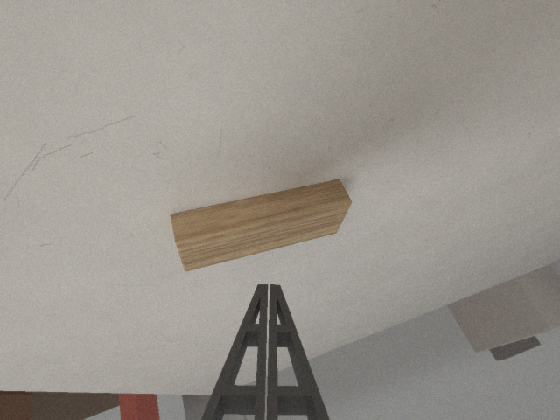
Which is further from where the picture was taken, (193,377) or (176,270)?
(193,377)

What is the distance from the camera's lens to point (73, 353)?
11.44 inches

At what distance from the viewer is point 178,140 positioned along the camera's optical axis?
0.134 metres

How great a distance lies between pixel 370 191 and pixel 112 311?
207mm

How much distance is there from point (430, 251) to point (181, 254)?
335 millimetres

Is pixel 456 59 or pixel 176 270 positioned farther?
pixel 176 270

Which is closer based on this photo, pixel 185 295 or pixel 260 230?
pixel 260 230

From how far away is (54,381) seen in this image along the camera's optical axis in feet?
1.106

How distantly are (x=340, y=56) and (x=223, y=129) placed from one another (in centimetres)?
5.4

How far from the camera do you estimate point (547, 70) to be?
7.05 inches

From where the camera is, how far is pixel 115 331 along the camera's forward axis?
0.921ft

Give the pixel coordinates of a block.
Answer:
(258, 223)

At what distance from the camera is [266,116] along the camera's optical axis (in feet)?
0.459

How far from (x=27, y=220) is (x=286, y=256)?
17.5cm

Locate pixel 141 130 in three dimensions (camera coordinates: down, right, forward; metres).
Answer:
(-0.030, -0.052, 0.125)

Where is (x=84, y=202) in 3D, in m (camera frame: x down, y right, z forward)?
(-0.003, -0.086, 0.146)

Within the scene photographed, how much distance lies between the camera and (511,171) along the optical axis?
11.10 inches

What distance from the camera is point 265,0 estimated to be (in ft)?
0.332
